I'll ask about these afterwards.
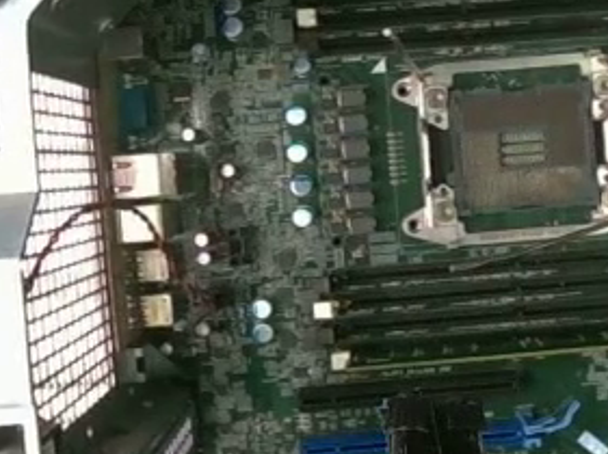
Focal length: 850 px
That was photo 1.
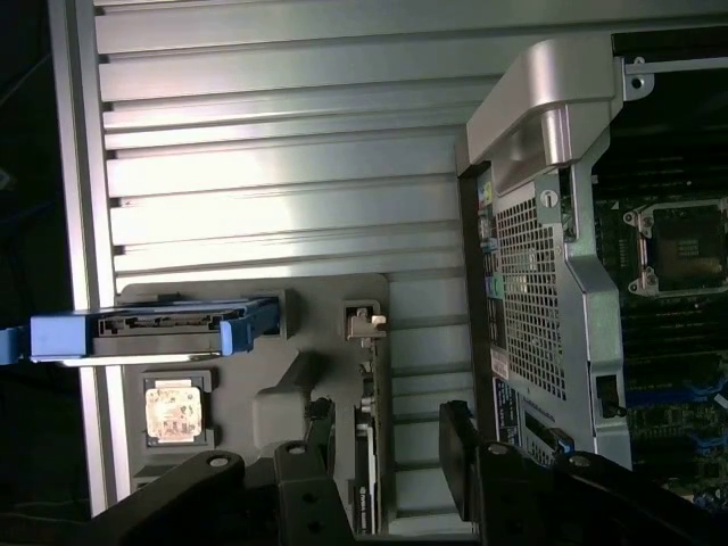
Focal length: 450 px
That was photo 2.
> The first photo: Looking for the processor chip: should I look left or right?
Right.
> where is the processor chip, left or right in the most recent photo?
Left.
